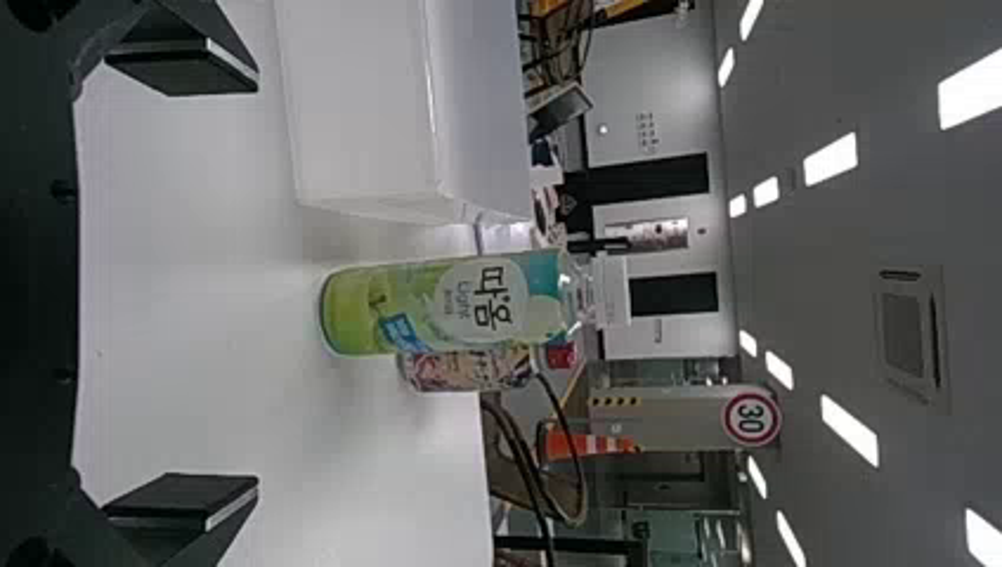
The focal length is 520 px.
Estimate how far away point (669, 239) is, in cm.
1053.5
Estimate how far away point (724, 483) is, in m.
11.244
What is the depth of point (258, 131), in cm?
29.7
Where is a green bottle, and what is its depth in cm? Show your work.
Position in the image: (480, 301)
Opposite edges: (447, 261), (456, 350)
Size in the image = √((456 − 447)² + (350 − 261)²) = 89 px
True size ≈ 5.5 cm
Distance from the camera = focal length × true size / size in the image = 520 × 5.5 / 89 = 32.1 cm
